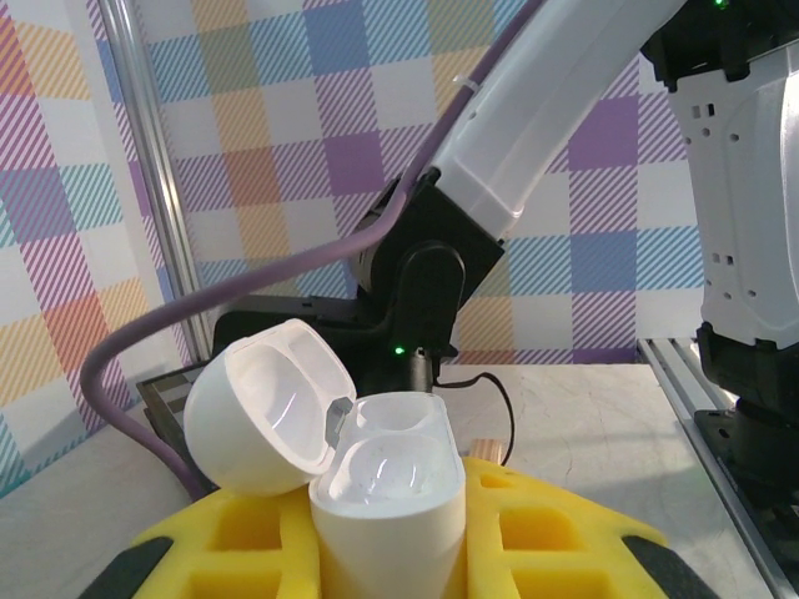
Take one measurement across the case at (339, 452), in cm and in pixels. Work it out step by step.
Actual size ≈ 4.2 cm
Edge pixels: (233, 344), (452, 568)
Size in pixels = √((452 - 233)² + (568 - 344)²) = 313 px
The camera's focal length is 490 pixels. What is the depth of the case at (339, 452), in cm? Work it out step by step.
Depth = focal length · actual size / size in pixels = 490 · 4.2 / 313 = 6.6 cm
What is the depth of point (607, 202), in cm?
67.3
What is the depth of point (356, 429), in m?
0.08
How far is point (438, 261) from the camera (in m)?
0.23
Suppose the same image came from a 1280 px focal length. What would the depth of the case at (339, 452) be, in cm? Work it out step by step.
Depth = focal length · actual size / size in pixels = 1280 · 4.2 / 313 = 17.2 cm
